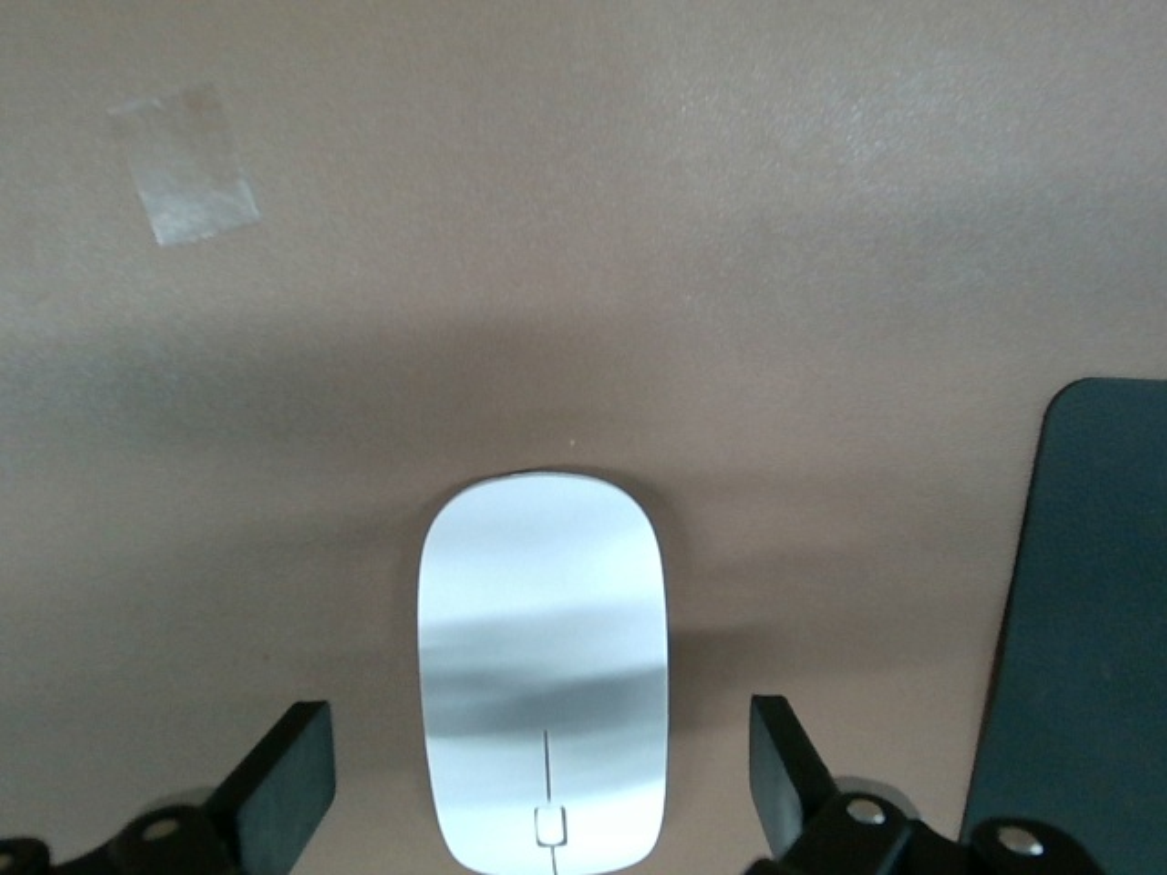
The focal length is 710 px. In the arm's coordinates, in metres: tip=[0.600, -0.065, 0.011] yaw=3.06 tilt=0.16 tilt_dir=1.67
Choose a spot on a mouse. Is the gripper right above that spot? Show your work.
Mouse: pixel (542, 677)
Where the gripper would land: (545, 695)
Error right in the picture ≈ 0.000 m
Error up in the picture ≈ 0.005 m
Picture right, in the arm's axes = (cos(yaw), sin(yaw)) = (cos(3.06), sin(3.06)) = (-0.997, 0.082)
Picture up, in the arm's axes = (-sin(yaw), cos(yaw)) = (-0.082, -0.997)
Move = error right · picture right + error up · picture up = 0.000 · (-0.997, 0.082) + 0.005 · (-0.082, -0.997) = (0.000, -0.005) m
New position = tip + move = (0.600, -0.065) + (0.000, -0.005) = (0.600, -0.070) m
Length of the move = √(0.000² + (-0.005)²) = 0.005 m
Lined up (within 0.02 m)? 0.005 < 0.02, so yes
